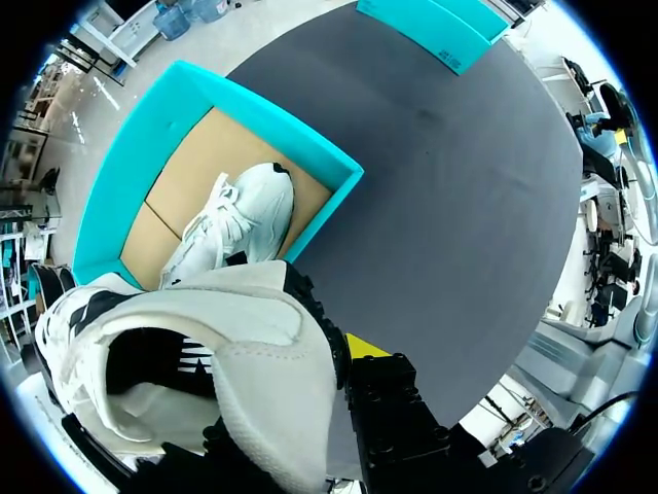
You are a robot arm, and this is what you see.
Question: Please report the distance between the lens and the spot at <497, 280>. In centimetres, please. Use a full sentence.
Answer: From the lens, the spot at <497, 280> is about 35.1 cm away.

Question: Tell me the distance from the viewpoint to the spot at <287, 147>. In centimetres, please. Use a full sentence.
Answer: The estimated depth of the spot at <287, 147> from the camera is 25.3 cm.

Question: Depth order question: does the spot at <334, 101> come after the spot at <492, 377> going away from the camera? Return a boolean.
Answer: False

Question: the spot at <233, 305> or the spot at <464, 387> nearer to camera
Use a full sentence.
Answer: From the camera's viewpoint, the closer of the spot at <233, 305> and the spot at <464, 387> is the spot at <233, 305>.

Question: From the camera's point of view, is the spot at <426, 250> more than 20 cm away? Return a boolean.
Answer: True

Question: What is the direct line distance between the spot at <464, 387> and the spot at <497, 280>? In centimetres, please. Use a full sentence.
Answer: The Euclidean distance from the spot at <464, 387> to the spot at <497, 280> measures 27.9 cm.

